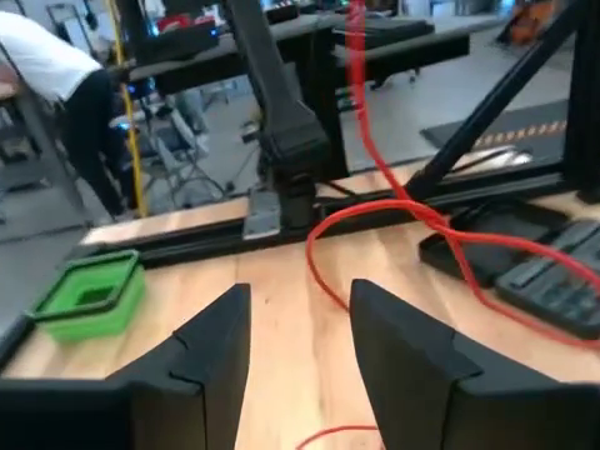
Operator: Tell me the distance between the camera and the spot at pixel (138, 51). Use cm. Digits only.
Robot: 80.6
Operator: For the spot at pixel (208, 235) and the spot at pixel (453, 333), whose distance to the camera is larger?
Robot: spot at pixel (208, 235)
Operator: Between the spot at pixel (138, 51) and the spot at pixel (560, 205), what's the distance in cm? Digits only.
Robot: 78.6
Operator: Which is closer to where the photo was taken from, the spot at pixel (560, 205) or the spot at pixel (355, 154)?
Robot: spot at pixel (560, 205)
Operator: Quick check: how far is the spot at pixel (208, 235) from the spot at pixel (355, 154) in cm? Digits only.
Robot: 229.8
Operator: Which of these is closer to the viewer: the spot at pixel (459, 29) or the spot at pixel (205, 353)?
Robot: spot at pixel (205, 353)
